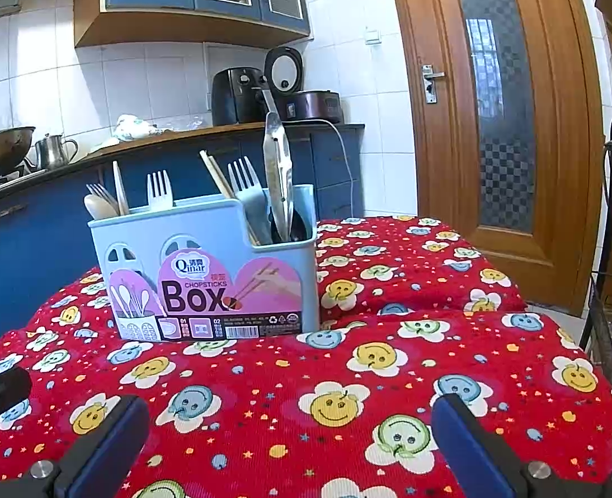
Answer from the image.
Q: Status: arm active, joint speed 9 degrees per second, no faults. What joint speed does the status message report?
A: The reported joint speed is 9 degrees per second.
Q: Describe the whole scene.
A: A light blue utensil holder with forks, spoons, chopsticks and other tools stands on a surface covered with a red cloth patterned with smiling flowers. Behind it is a kitchen with blue cabinets, black appliances on a counter and white wall tiles. A wooden door with a patterned glass panel is on the right, and two dark gripper fingers show at the bottom corners.
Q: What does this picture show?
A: It shows a container of cutlery on a cloth-covered surface in a kitchen, seen from a camera beside a gripper.
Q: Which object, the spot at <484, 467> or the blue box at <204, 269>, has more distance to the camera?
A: blue box at <204, 269>
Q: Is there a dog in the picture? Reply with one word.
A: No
